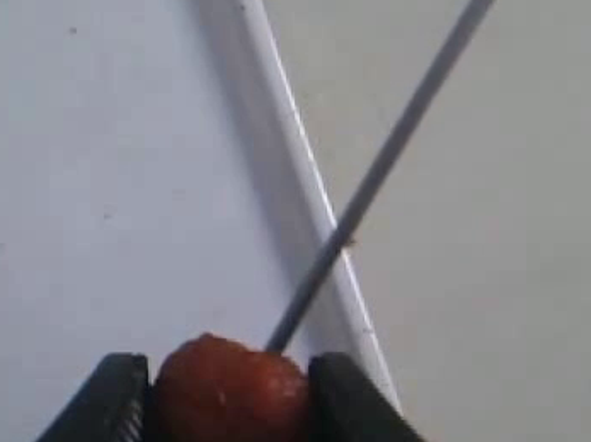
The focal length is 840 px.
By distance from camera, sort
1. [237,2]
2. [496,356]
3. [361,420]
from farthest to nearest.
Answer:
[496,356]
[237,2]
[361,420]

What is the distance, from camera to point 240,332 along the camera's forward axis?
257 millimetres

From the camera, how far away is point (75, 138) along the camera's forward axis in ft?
0.808

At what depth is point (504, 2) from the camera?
0.849 ft

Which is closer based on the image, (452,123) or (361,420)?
(361,420)

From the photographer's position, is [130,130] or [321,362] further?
[130,130]

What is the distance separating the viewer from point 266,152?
25.2cm

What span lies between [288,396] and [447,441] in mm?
173

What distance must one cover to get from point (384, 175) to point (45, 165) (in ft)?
0.336

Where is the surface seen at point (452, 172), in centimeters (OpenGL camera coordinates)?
(4.8, 1.5, -26.1)

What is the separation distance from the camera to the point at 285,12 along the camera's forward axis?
251 millimetres

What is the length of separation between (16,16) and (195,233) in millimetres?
84

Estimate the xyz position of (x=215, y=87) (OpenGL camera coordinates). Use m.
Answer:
(-0.024, 0.040, -0.250)

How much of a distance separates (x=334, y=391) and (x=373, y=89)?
16.4cm

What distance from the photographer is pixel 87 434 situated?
0.091m

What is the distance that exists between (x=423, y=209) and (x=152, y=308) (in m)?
0.088

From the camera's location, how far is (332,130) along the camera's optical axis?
25.6 centimetres

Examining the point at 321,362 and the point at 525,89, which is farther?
the point at 525,89

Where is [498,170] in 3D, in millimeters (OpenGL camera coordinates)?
(61, 16, -263)

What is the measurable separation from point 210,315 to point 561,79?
0.422 ft

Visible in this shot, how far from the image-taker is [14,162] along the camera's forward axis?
245 mm

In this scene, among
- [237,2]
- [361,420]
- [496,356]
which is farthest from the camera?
[496,356]

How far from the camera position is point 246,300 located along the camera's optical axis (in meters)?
0.256
